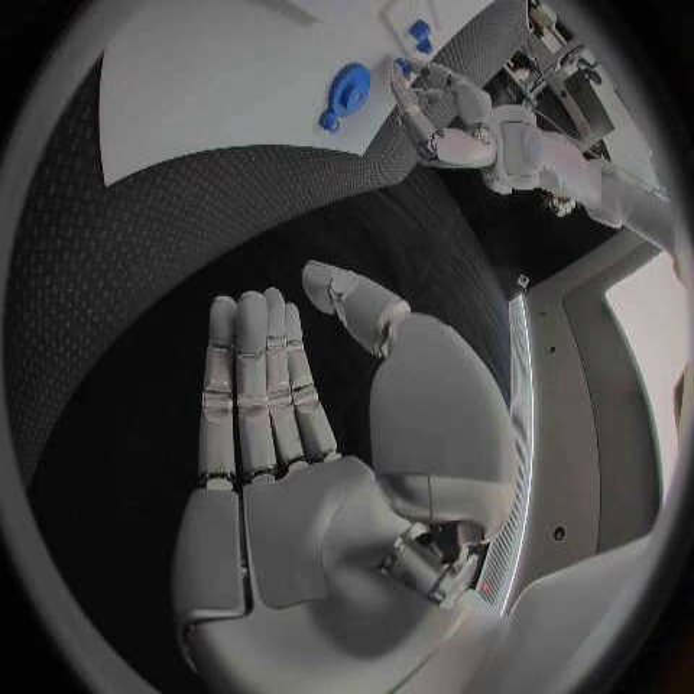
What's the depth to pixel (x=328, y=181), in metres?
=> about 0.308 metres
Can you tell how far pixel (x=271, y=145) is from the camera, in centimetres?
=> about 16.0 centimetres
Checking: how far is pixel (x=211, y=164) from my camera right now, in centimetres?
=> about 12.5 centimetres
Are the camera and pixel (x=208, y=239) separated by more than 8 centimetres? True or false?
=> true
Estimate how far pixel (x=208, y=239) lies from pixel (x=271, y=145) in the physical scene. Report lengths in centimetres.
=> about 11.7 centimetres
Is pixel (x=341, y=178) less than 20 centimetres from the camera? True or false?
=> false
